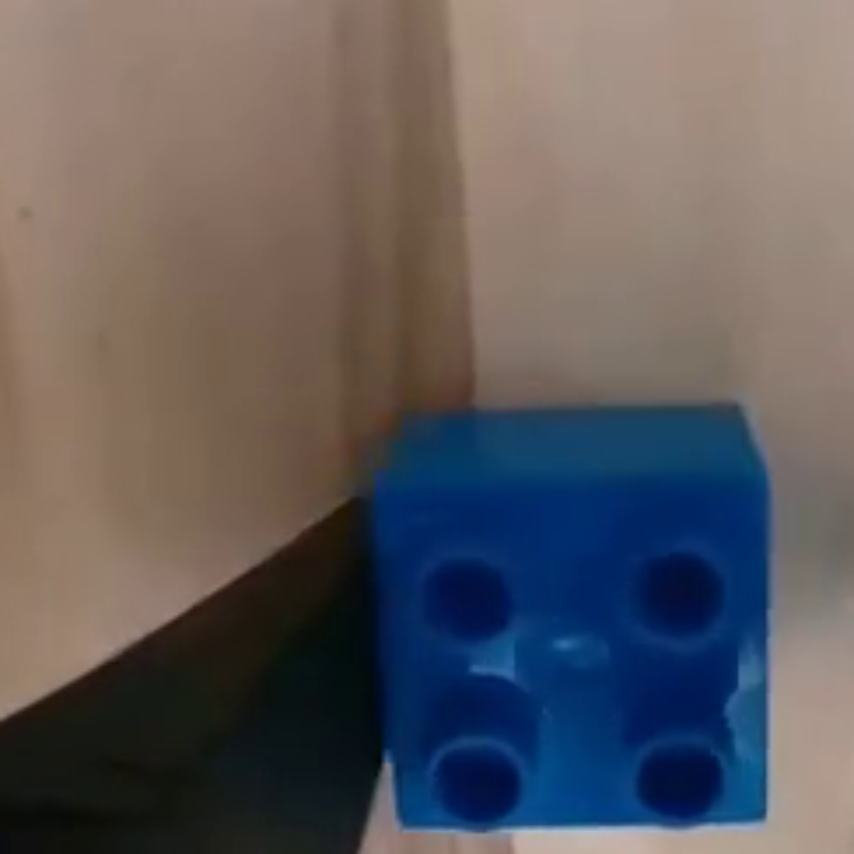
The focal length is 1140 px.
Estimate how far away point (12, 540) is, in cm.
11.1
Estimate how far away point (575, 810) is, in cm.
9.1
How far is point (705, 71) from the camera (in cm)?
9.7
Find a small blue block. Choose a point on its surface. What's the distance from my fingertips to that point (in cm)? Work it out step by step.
Where the fingertips would meet: pixel (674, 542), depth ≈ 10.9 cm
Small blue block: pixel (568, 519), depth ≈ 8.7 cm
Ahead = object depth − fingertip depth = 8.7 − 10.9 = -2.2 cm
Right of the fingertips ≈ -1.0 cm
Down from the fingertips ≈ -0.5 cm
Distance = √(ahead² + right² + down²) = √((-2.2)² + (-1.0)² + (-0.5)²) = 2.5 cm
